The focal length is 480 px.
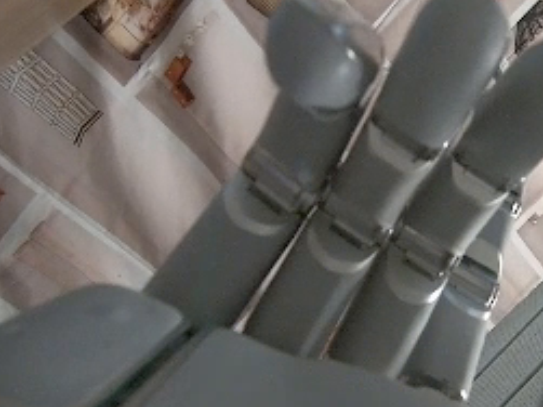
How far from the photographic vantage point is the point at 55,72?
0.807 meters

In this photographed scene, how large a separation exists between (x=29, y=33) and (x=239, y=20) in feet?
0.867

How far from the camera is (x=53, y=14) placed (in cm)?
70.8

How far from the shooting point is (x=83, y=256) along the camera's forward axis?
0.863 meters

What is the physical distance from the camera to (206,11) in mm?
792

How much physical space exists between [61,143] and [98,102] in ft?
0.254

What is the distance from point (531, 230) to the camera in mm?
898

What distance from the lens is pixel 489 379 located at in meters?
1.731

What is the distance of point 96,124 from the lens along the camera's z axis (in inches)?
32.42

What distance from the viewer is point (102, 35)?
31.38 inches

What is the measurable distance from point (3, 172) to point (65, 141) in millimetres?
91

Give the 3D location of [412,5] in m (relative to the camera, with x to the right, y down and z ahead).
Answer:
(0.238, -0.307, 0.798)

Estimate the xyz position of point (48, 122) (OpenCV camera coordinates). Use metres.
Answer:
(-0.300, -0.103, 0.819)

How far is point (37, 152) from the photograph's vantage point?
828mm

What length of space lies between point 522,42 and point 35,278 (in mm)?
890

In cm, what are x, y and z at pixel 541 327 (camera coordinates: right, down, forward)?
(108.3, 46.3, 171.2)

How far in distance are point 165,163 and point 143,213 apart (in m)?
0.083

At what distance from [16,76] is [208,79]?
0.248 metres
